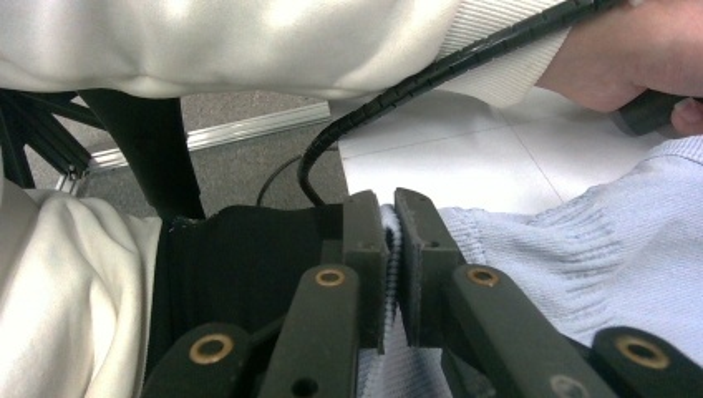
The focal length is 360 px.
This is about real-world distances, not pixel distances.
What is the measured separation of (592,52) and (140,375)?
0.303m

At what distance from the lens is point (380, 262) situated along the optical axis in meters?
0.078

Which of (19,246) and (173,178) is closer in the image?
(19,246)

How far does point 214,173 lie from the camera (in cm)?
116.2

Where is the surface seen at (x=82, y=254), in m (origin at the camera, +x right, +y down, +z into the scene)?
(-0.167, 0.035, 0.223)

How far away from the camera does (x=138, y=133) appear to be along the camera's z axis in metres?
0.356

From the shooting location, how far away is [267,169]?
3.762ft

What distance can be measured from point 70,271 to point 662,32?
1.047 ft

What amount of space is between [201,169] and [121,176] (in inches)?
11.40

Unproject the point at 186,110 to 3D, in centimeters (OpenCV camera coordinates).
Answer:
(-63.0, -33.8, 137.8)

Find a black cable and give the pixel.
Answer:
[431,75]

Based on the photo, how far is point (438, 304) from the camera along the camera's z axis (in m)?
0.078

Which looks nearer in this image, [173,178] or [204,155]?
[173,178]

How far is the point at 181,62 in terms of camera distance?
17.3 centimetres

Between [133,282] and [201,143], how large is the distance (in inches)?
43.64

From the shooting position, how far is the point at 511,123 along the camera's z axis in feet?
0.749

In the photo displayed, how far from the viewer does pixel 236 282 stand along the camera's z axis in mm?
268

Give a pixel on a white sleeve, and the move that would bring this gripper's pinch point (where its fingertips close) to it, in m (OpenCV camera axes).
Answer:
(249,42), offset (-0.055, -0.078, 0.053)

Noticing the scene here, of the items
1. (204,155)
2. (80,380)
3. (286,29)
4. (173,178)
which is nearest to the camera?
(286,29)
